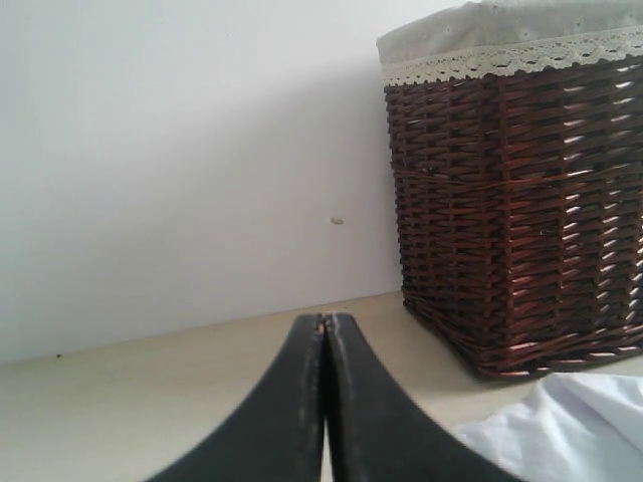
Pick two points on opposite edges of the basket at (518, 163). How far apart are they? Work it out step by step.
True size ≈ 29.7 cm
Edges: (513, 64), (521, 377)
Apparent size = sqrt((521 - 513)^2 + (377 - 64)^2) = 313 px
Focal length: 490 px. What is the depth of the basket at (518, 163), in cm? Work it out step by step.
Distance = focal length * true size / apparent size = 490 * 29.7 / 313 = 46.5 cm
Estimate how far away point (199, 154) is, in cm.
64.7
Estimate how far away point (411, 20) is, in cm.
65.7
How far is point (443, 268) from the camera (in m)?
0.55
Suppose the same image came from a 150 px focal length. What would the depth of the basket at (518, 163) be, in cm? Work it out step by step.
Distance = focal length * true size / apparent size = 150 * 29.7 / 313 = 14.2 cm
